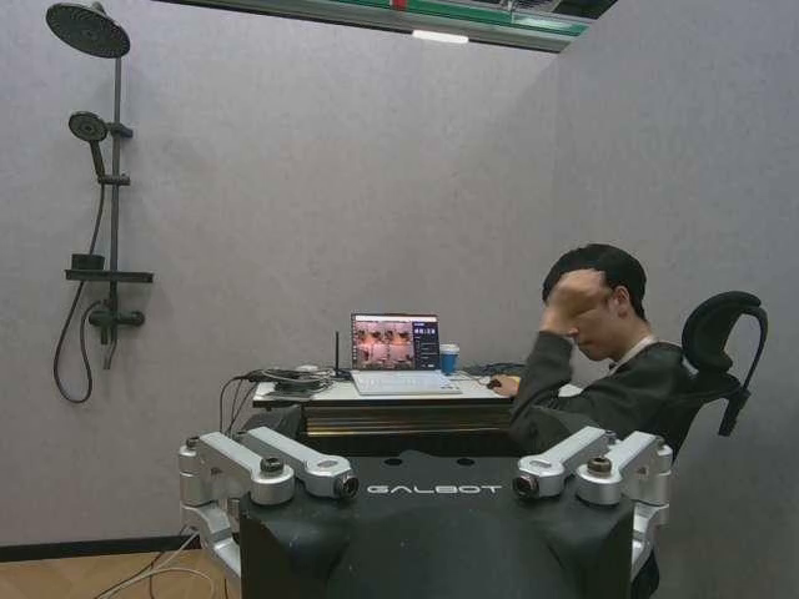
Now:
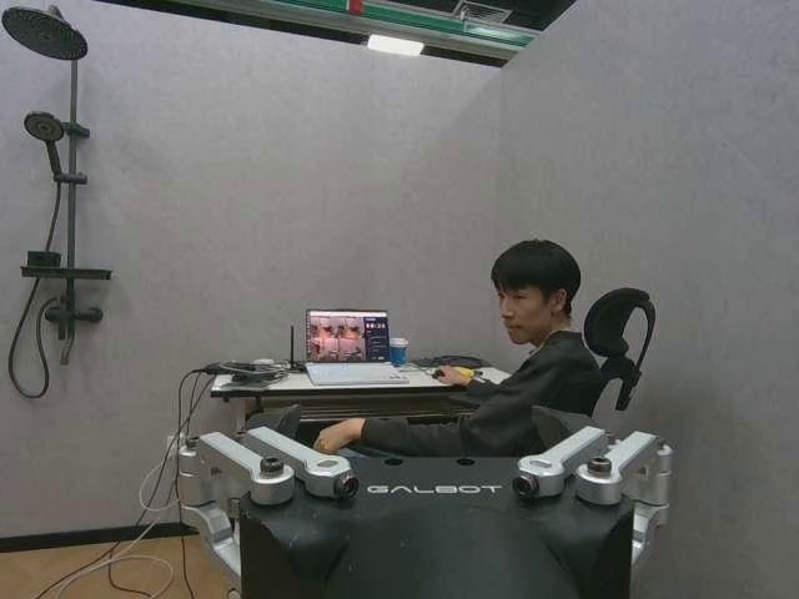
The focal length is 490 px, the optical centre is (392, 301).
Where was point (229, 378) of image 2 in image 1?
[271, 387]
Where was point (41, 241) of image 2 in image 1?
[85, 244]
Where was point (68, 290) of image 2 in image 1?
[111, 293]
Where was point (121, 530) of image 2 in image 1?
[163, 540]
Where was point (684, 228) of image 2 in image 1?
[793, 221]
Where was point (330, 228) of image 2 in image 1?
[376, 228]
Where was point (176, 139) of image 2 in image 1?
[218, 137]
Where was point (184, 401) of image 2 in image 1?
[225, 409]
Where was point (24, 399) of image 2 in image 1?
[68, 404]
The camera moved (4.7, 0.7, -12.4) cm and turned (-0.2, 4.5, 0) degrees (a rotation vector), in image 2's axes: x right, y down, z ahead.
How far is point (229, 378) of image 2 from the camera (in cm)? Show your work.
In image 1: (271, 387)
Lens distortion: small
With the camera's turn undone = (271, 387) rotated by (0.2, -4.5, 0) degrees = (229, 387)
Shift in y = 387 − 378 = 9 px, too small to triangulate
Depth ≈ 173.6 cm
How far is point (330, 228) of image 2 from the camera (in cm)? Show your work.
In image 1: (376, 228)
Lens distortion: small
With the camera's turn undone = (376, 228) rotated by (0.2, -4.5, 0) degrees = (337, 226)
Shift in x = 337 − 330 = 7 px, too small to triangulate
Depth ≈ 217.0 cm
